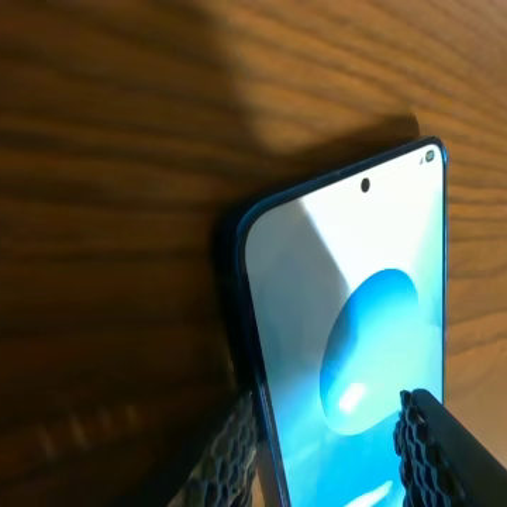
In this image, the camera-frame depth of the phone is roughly 99 millimetres.
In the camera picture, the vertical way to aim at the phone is up.
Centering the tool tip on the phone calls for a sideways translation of 4 millimetres right.
